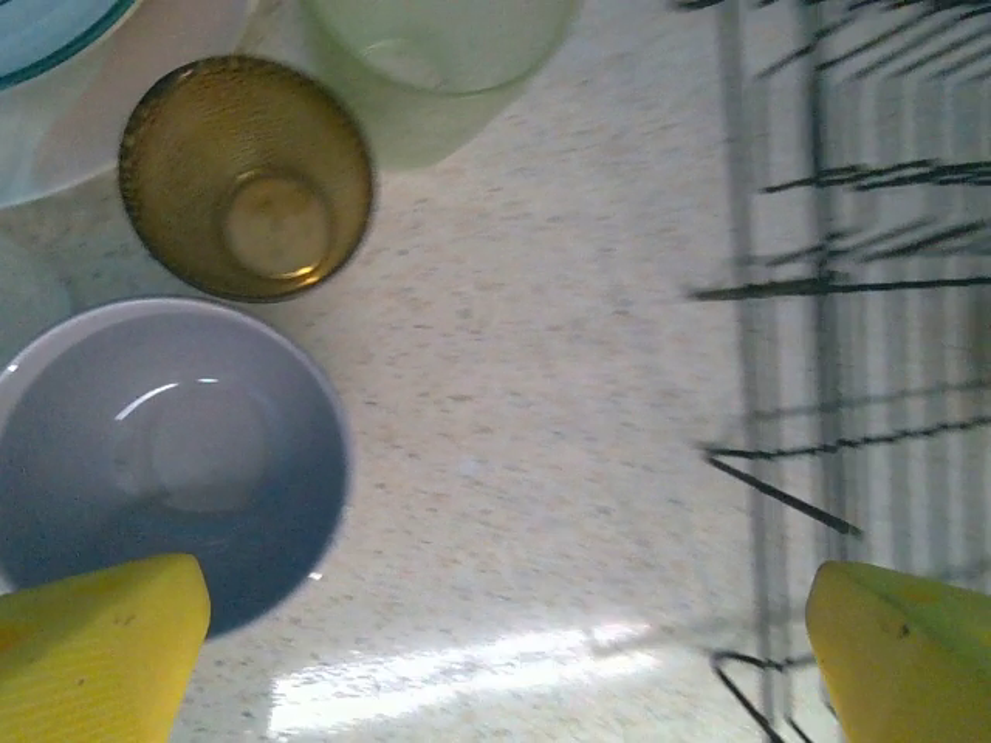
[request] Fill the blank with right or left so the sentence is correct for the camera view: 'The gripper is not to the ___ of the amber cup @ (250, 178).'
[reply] left
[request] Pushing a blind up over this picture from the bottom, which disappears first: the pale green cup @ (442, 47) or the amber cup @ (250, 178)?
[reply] the amber cup
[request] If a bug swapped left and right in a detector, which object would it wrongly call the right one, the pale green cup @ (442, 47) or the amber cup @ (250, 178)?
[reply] the amber cup
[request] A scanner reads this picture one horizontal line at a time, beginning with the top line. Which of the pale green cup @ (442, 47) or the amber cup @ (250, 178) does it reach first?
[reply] the pale green cup
